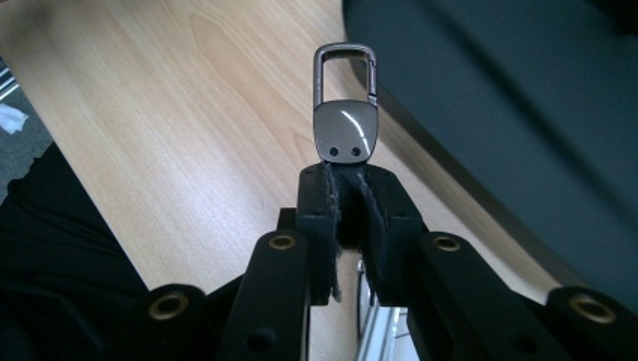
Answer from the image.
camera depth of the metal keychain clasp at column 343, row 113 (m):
0.090
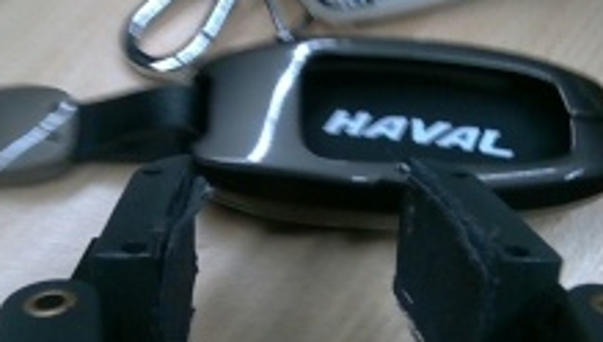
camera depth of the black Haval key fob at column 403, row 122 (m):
0.107
